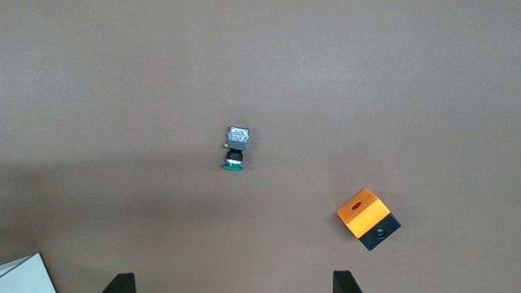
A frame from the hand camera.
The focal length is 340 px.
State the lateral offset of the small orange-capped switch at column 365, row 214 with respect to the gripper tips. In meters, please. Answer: right 0.198
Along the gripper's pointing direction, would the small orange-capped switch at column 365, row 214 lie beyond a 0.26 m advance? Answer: Yes
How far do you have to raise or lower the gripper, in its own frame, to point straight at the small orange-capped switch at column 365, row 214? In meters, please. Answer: down 0.086
